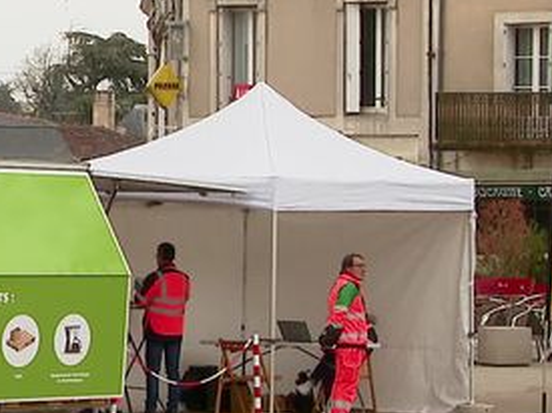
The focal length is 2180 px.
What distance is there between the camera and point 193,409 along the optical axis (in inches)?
863

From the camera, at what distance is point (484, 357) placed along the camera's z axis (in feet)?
93.6

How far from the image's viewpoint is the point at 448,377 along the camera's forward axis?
70.5 feet

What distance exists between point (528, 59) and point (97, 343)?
28.8 metres

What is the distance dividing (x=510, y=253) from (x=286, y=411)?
1553 cm

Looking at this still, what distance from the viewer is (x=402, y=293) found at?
71.3 ft

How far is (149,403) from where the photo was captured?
2083 cm

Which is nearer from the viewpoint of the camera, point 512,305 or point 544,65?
point 512,305

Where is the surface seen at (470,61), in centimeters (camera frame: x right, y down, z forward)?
(416, -311, 4642)

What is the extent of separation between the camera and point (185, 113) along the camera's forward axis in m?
48.6

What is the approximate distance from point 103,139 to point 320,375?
49.4 metres

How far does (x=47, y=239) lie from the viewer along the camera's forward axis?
60.7ft

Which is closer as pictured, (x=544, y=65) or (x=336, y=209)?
(x=336, y=209)

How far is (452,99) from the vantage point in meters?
46.1

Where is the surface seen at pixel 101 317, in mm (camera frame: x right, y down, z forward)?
(-1490, 951, 18606)

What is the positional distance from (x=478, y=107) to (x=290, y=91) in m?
4.21

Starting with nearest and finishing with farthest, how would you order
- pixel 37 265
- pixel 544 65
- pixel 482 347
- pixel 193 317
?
pixel 37 265 < pixel 193 317 < pixel 482 347 < pixel 544 65

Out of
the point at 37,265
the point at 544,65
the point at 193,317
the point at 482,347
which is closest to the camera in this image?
the point at 37,265

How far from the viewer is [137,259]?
72.2ft

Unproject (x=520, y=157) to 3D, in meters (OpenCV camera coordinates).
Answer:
(5.17, -1.04, 45.88)

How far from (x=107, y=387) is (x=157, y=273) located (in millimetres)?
2018

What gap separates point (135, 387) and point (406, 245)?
10.1 feet

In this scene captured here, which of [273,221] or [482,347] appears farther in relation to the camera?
[482,347]
